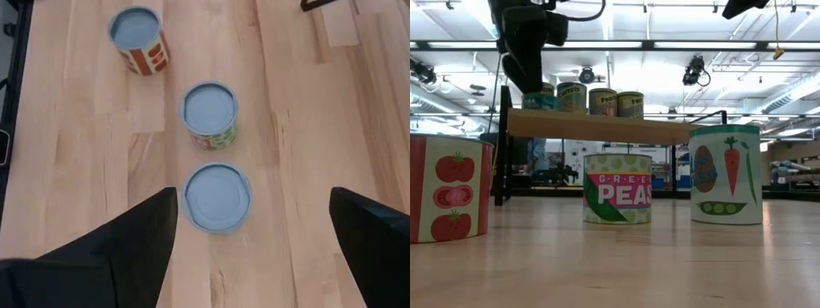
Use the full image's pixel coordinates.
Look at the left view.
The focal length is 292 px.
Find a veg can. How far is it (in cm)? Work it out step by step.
Pixel: (217, 197)
Endpoints: (217, 163), (217, 232)
Size in the image = 232 - 163 = 69 px
Actual size ≈ 6.3 cm
Distance from the camera = focal length × actual size / size in the image = 292 × 6.3 / 69 = 26.7 cm
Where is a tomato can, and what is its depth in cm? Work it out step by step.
Pixel: (136, 38)
Endpoints: (115, 47), (161, 35)
Size in the image = √((161 - 115)² + (47 - 35)²) = 48 px
Actual size ≈ 5.6 cm
Distance from the camera = focal length × actual size / size in the image = 292 × 5.6 / 48 = 34.1 cm
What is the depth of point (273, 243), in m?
0.333
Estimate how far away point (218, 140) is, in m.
0.334
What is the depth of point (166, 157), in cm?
36.2
